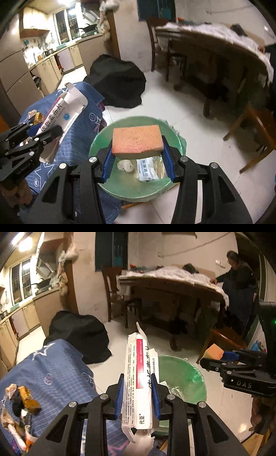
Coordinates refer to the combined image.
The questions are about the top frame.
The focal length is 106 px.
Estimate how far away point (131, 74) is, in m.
1.20
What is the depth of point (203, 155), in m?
0.64
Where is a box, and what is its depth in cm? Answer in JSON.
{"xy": [63, 112], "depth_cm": 12.5}
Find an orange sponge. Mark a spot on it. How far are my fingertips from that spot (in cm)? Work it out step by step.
Where the fingertips would meet: at (139, 143), depth ≈ 12.9 cm
Orange sponge: at (137, 139), depth ≈ 9.7 cm
Ahead = object depth - fingertip depth = 9.7 - 12.9 = -3.2 cm
Right of the fingertips ≈ -0.3 cm
Down from the fingertips ≈ -1.3 cm
Total distance = √(ahead² + right² + down²) = √((-3.2)² + (-0.3)² + (-1.3)²) = 3.5 cm
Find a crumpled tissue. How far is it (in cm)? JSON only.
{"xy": [125, 165], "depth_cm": 34.1}
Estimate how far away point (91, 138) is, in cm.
37.4
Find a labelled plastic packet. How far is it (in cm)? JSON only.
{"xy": [146, 168], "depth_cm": 30.6}
